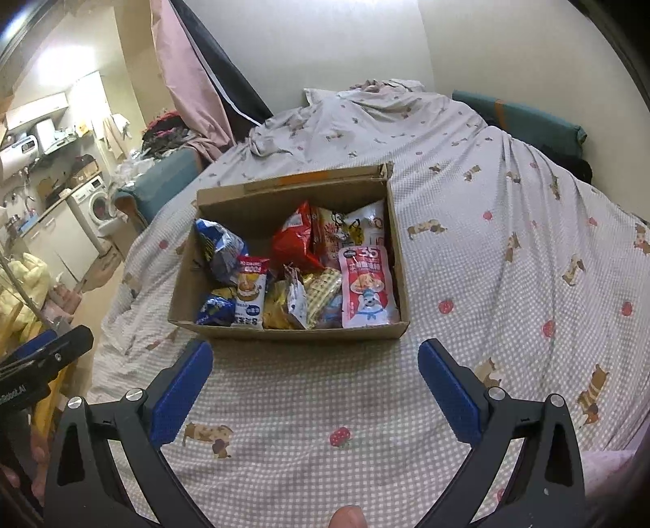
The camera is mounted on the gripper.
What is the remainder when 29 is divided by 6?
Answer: 5
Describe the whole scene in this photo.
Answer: An open cardboard box holding colourful snack packets sits on a bed, with two gripper jaws with blue pads in the foreground. In the background on the left there is a cluttered room with a washing machine and white cabinets.
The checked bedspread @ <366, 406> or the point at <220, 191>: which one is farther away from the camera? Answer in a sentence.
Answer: The point at <220, 191> is further.
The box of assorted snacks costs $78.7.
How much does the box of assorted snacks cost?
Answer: $78.7
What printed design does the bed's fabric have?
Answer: It has a fine check with small brown animals and red strawberries printed on it.
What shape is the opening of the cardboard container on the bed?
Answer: It is roughly rectangular.
